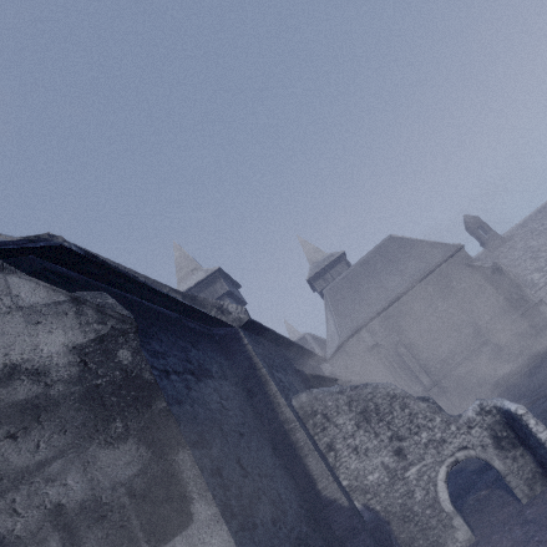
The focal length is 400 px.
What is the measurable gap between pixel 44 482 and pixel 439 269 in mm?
25618

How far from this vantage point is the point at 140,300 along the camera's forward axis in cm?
802

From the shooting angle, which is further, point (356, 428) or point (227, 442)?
point (356, 428)

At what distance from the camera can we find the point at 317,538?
8.43m

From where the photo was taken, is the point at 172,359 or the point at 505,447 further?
the point at 505,447

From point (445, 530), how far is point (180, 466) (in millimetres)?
8500

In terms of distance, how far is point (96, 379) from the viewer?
3.10 meters

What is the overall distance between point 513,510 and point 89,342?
31.3 ft

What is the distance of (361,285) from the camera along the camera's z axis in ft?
94.4

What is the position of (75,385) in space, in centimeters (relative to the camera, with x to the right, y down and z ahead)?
(-140, 79, 301)

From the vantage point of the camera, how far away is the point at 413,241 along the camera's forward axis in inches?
1100

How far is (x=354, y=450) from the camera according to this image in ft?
32.3

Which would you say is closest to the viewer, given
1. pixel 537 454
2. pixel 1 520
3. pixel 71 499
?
pixel 1 520

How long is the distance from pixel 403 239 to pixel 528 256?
16.6 metres

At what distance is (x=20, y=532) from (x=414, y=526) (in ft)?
29.9

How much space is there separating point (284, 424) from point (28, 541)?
806cm

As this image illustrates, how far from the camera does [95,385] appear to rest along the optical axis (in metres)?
3.07

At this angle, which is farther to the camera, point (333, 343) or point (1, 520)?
point (333, 343)

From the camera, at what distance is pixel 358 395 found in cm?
1007

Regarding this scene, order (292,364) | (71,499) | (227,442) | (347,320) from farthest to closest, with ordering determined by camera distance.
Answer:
1. (347,320)
2. (292,364)
3. (227,442)
4. (71,499)

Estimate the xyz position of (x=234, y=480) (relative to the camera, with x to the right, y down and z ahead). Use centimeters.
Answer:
(-58, 327, 666)

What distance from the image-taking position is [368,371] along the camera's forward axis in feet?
83.9

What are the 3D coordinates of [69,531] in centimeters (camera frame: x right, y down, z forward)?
(-115, 147, 248)
